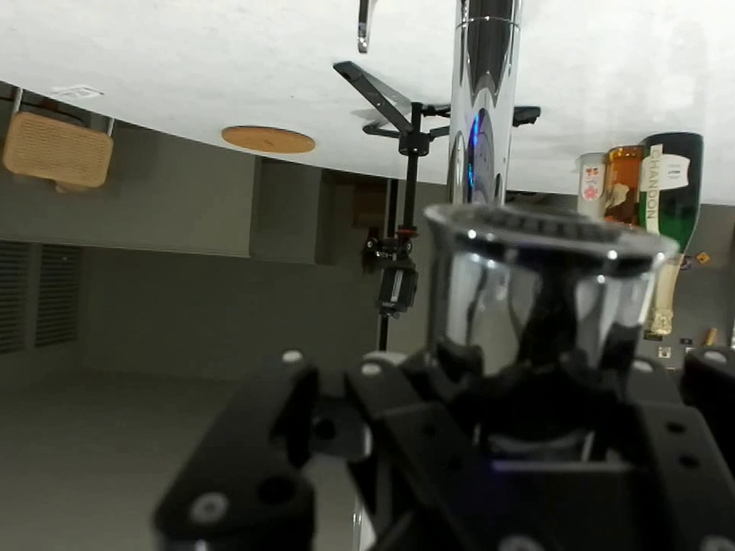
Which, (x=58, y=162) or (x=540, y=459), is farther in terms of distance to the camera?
(x=58, y=162)

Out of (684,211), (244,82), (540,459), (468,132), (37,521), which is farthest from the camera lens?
(37,521)

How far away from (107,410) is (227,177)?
7.840 ft

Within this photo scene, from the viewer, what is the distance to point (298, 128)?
1.050 m

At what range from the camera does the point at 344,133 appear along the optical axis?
106.1cm

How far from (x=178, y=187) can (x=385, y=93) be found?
410.3 cm

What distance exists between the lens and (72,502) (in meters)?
3.483

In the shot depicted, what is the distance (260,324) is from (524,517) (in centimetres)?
623.8

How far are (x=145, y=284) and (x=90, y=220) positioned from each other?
1856 millimetres

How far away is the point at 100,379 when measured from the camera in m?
5.991

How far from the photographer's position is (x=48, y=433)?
4.495 meters

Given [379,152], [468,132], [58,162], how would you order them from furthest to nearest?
[58,162]
[379,152]
[468,132]

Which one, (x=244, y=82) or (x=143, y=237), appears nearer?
(x=244, y=82)

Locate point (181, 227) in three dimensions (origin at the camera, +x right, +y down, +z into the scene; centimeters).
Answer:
(-150.6, -38.8, 457.1)

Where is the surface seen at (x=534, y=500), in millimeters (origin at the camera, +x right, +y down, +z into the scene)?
(24, 32, 80)

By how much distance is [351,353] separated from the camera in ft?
19.843

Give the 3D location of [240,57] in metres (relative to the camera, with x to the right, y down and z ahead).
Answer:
(-0.157, -0.271, 0.700)

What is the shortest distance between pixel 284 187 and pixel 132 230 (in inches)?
52.91

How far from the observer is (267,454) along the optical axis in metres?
0.096

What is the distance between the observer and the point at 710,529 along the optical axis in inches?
2.81

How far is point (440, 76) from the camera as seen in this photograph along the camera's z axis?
716 millimetres

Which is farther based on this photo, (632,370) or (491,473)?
(632,370)

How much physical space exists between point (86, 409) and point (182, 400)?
2.695 feet
